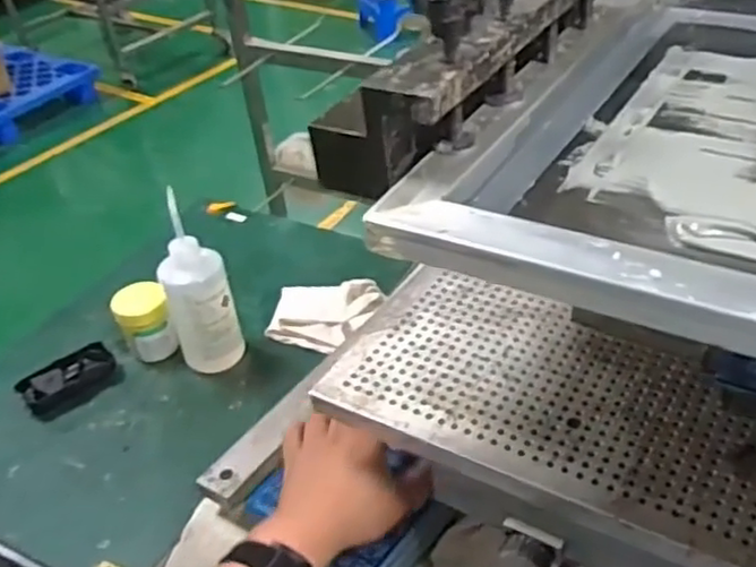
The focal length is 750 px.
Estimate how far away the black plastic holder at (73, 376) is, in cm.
89.5
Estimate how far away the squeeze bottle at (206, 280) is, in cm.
86.7
